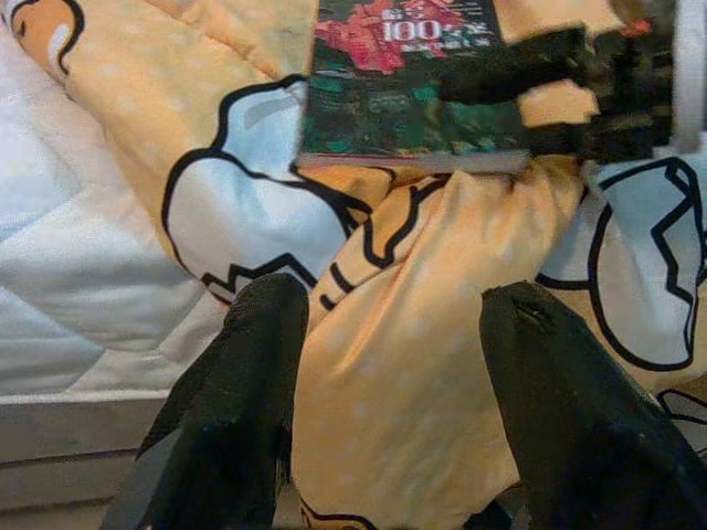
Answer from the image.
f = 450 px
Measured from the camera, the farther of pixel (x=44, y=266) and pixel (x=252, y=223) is pixel (x=44, y=266).
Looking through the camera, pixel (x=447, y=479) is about 0.293 m away.
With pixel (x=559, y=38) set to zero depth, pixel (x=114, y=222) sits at 0.053 m.
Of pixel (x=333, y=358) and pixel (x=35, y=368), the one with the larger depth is pixel (x=35, y=368).
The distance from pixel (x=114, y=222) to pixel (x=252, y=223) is 0.106 m.
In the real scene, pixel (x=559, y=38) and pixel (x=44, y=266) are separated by 0.311 m, point to point.
